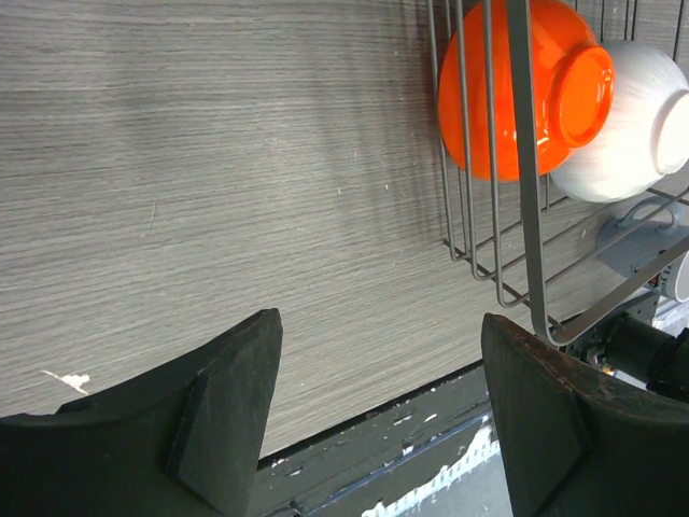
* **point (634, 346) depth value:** 49 centimetres
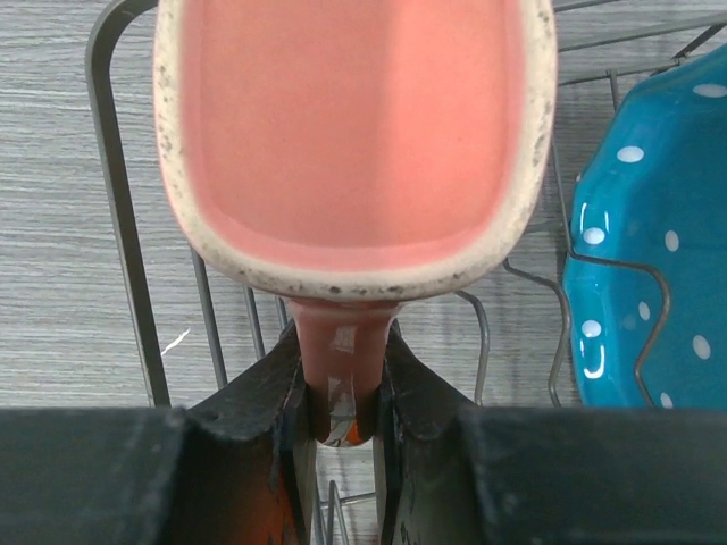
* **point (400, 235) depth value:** 8 centimetres
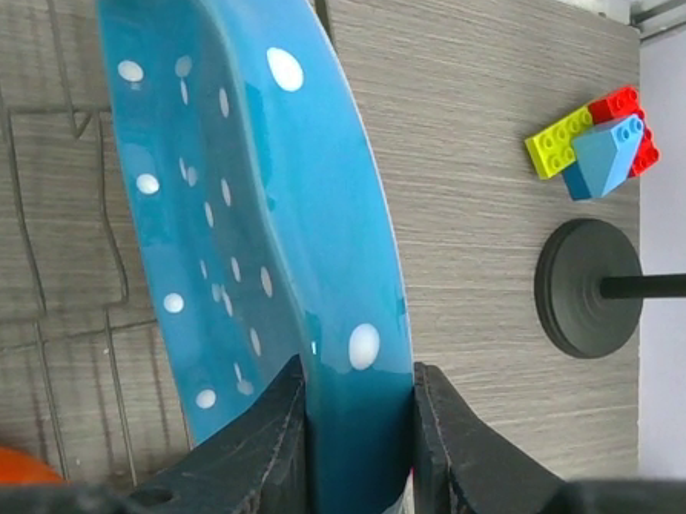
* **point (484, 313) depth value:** 47 centimetres
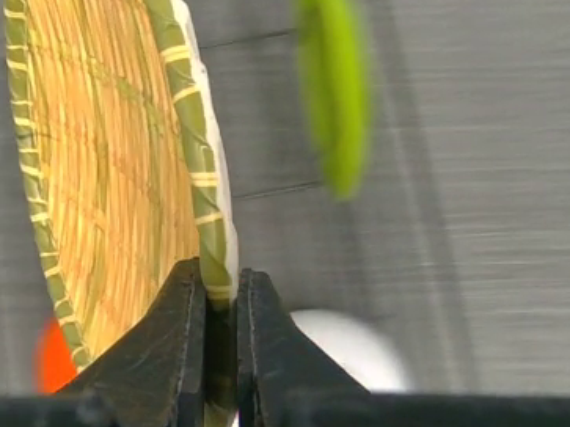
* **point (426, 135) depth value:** 48 centimetres
